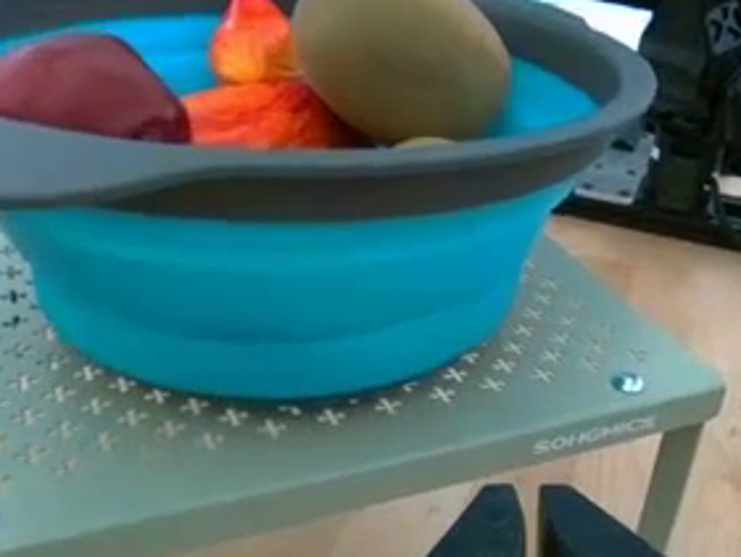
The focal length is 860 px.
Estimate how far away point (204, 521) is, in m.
0.192
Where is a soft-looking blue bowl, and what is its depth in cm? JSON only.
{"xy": [259, 275], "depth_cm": 17.1}
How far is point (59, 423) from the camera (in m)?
0.209
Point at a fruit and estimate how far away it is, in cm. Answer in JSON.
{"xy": [394, 35], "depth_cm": 24.4}
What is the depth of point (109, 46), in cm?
19.0
